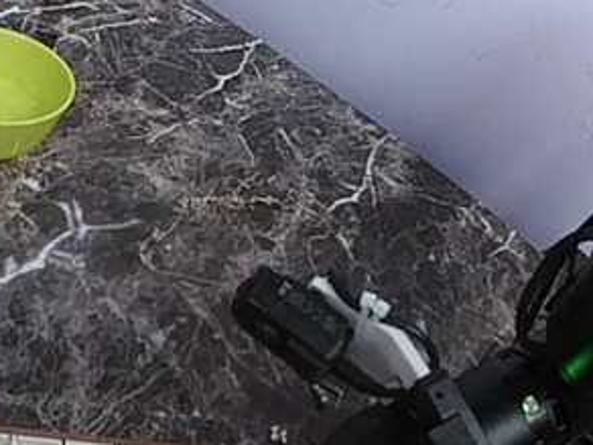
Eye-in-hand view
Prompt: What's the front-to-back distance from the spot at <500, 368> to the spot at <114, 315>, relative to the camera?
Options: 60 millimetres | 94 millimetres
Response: 94 millimetres

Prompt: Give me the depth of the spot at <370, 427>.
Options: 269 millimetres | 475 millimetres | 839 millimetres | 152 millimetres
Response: 269 millimetres

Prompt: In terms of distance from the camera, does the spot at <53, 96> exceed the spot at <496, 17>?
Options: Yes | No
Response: No

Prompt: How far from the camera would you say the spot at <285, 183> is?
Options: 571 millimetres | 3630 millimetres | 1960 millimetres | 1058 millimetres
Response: 571 millimetres

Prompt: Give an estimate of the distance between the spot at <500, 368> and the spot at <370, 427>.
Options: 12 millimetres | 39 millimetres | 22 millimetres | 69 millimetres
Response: 69 millimetres

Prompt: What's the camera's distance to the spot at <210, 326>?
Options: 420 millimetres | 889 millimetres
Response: 420 millimetres

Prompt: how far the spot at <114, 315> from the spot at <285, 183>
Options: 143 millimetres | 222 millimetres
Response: 222 millimetres

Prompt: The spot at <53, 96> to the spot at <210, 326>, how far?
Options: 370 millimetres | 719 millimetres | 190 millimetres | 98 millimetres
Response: 190 millimetres

